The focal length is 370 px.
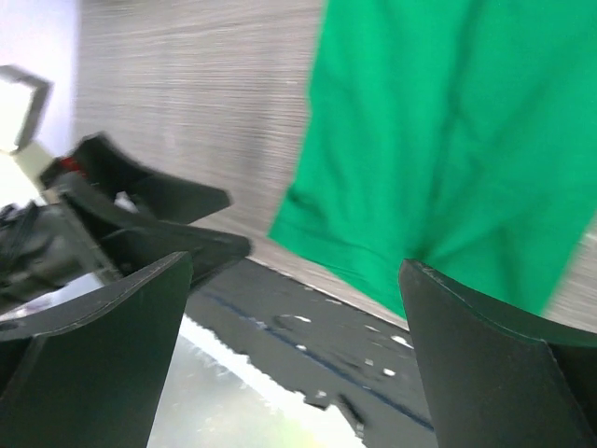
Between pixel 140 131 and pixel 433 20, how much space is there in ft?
1.299

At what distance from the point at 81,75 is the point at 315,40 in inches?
19.24

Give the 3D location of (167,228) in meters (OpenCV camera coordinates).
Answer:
(-0.081, 0.003, 0.222)

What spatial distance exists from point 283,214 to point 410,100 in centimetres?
13.2

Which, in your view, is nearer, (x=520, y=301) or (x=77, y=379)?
(x=77, y=379)

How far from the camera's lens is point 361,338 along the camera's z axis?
29.4cm

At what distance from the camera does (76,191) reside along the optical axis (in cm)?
18.8

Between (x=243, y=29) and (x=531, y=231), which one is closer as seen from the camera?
(x=531, y=231)

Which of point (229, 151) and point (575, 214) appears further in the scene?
point (229, 151)

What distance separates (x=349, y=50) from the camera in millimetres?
276

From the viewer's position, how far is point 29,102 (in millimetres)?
199

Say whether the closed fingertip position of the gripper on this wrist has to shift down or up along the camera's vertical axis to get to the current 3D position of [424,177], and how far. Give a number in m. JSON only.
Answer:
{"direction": "up", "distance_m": 0.048}

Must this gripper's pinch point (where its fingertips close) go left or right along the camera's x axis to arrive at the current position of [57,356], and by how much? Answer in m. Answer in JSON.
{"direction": "left", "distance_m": 0.044}

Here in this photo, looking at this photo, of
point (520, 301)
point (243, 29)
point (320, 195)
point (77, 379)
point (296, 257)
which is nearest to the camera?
point (77, 379)

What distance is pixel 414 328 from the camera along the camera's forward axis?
0.131 metres

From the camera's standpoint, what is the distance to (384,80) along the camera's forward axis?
0.261 metres

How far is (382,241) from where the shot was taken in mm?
267

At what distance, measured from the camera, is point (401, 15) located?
0.254 meters

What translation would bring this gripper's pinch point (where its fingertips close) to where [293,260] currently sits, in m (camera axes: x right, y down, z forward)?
(-0.003, 0.016, 0.185)

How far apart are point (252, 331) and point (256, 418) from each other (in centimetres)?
8.9

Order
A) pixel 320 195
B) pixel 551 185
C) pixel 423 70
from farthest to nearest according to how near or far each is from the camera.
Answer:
pixel 320 195, pixel 423 70, pixel 551 185

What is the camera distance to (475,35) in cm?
22.2

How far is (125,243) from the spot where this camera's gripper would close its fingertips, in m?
0.120

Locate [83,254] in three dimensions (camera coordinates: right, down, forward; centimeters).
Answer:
(-12.7, 1.8, 21.3)

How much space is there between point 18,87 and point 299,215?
196mm

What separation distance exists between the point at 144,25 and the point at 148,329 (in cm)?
49.4

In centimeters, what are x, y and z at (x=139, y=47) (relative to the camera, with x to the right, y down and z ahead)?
(-21.5, -23.6, 48.4)
